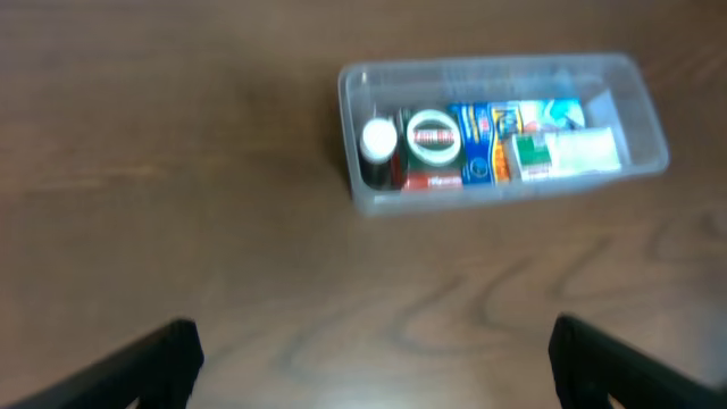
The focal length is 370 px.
A grasp on the bottle cap at 379,131 requires a jaw opening of about 3.0 cm.
